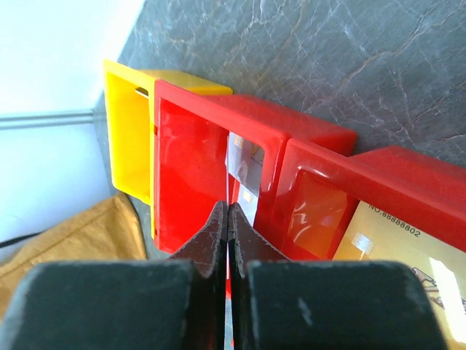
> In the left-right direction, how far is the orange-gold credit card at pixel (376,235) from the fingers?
For the orange-gold credit card at pixel (376,235): 2.9 in to the right.
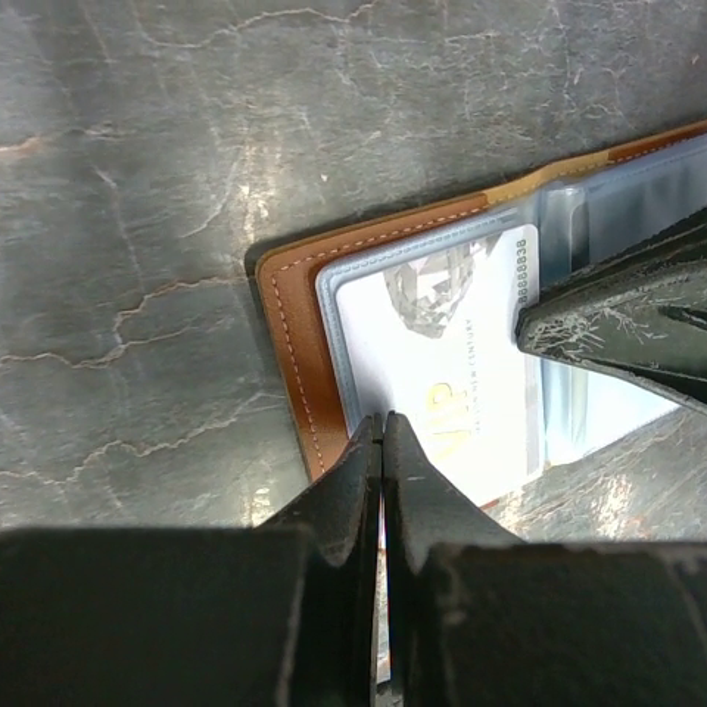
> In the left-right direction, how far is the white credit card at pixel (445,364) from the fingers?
For the white credit card at pixel (445,364): 0.7 in to the right.
